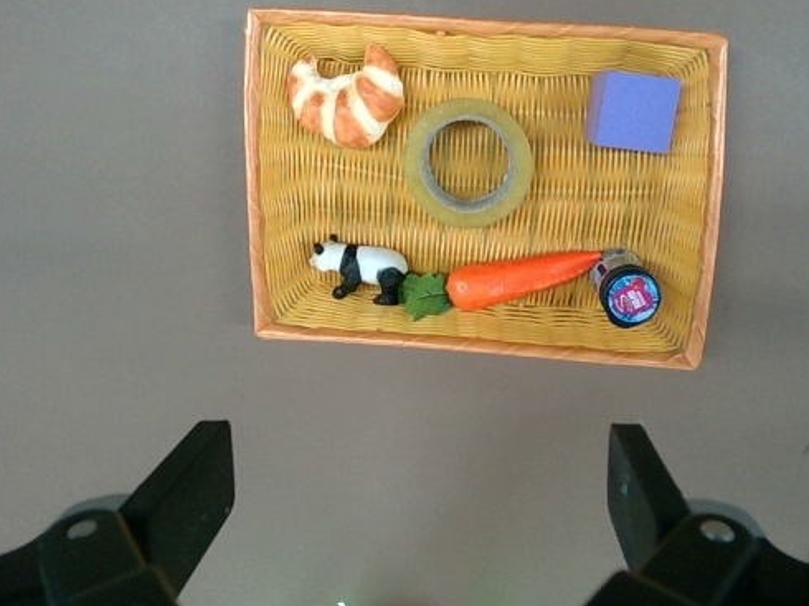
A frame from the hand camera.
To widen the gap between the croissant toy and the tape by moving only the croissant toy, should it be shoved left or right in the image? left
If the tape were pushed directly away from the croissant toy, would it move to the left or right in the image? right
